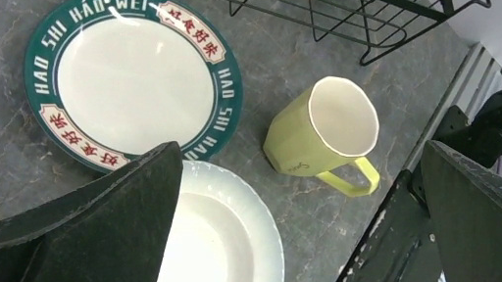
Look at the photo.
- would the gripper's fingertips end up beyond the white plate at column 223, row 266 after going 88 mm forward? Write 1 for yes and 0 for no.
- 1
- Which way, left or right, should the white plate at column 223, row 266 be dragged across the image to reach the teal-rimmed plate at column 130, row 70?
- Left
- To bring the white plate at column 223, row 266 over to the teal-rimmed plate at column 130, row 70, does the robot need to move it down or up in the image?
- Up
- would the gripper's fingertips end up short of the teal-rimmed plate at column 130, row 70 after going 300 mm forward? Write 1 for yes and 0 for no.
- 0
